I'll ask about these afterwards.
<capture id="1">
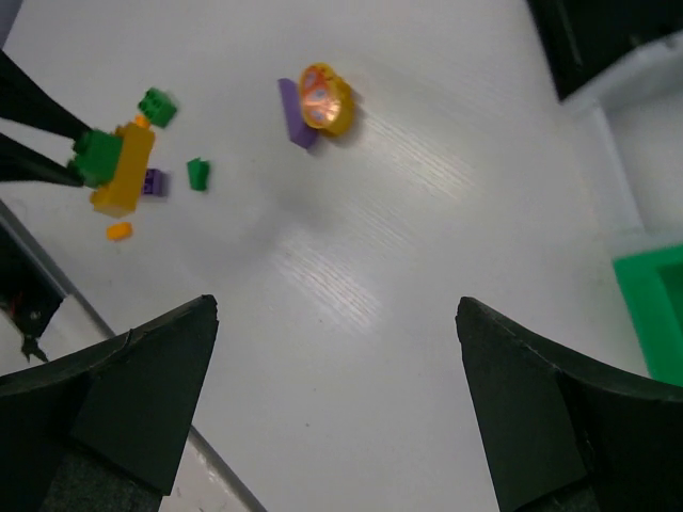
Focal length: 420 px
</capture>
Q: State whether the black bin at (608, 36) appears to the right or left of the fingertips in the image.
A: Right.
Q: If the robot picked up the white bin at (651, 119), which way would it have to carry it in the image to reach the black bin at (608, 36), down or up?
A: Up.
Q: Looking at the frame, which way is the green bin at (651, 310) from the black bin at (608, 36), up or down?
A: Down.
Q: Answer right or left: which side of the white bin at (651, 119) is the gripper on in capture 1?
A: Left.
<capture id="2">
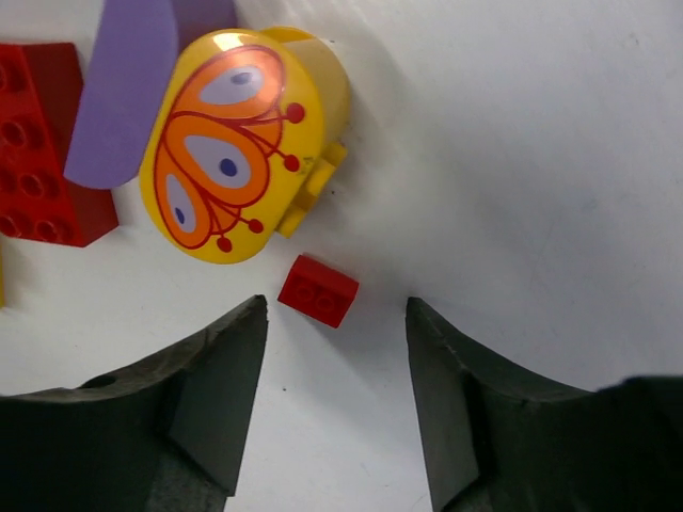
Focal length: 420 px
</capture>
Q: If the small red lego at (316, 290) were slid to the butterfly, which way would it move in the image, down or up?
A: Up.
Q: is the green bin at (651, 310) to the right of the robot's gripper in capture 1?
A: Yes.
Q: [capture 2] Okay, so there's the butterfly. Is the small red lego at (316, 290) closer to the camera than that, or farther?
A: Farther.
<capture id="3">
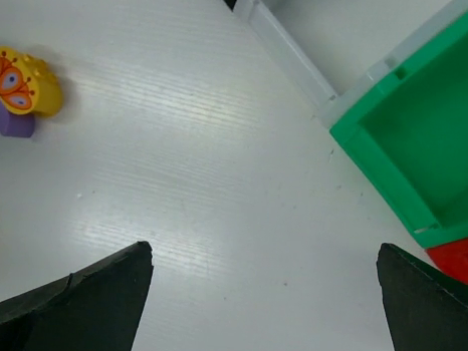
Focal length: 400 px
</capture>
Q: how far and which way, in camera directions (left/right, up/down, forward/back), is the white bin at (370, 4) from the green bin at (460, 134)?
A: Left: 7.4 cm / up: 10.8 cm / forward: 0.0 cm.
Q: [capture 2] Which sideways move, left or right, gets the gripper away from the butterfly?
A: Right.
